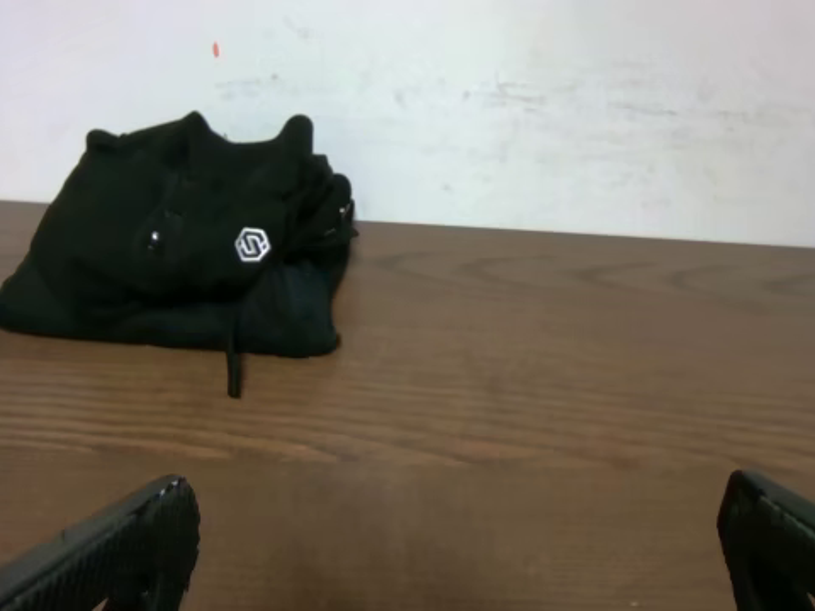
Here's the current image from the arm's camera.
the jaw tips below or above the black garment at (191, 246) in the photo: below
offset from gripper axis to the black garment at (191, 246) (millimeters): 162 to the left; 46 down
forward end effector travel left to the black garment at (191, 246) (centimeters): 25
